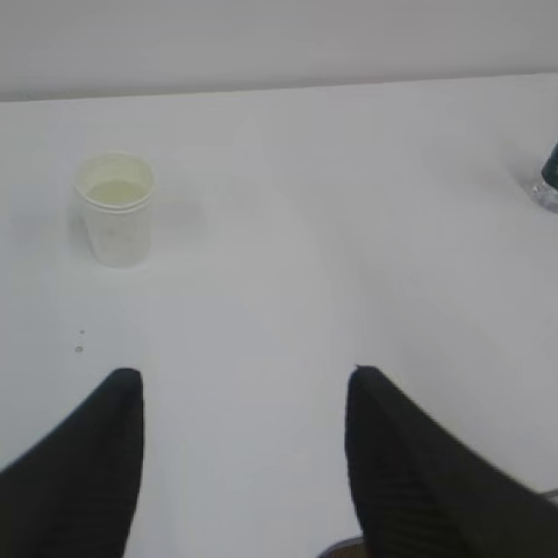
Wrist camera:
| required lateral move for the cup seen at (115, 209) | Left. |
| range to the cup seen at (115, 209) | 46.7cm. |
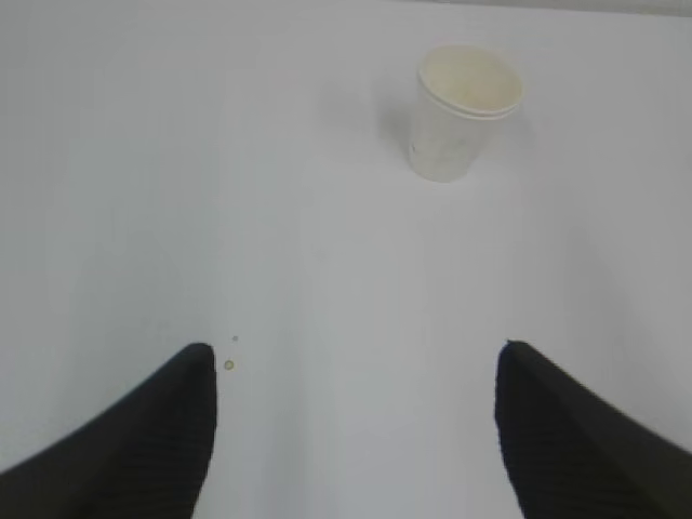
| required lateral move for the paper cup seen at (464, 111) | Right. |
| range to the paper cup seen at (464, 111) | 36.2cm. |
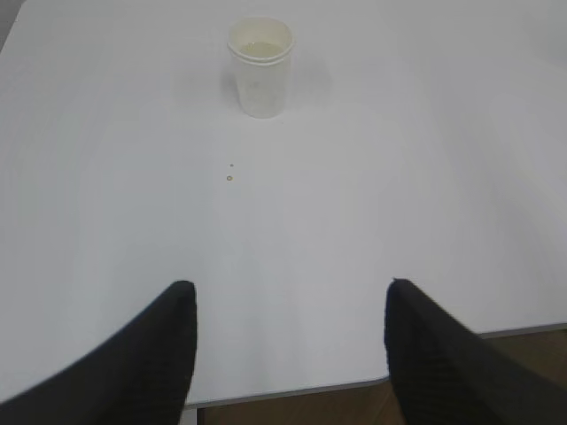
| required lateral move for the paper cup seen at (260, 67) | Left. |
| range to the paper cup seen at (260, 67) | 43.3cm. |
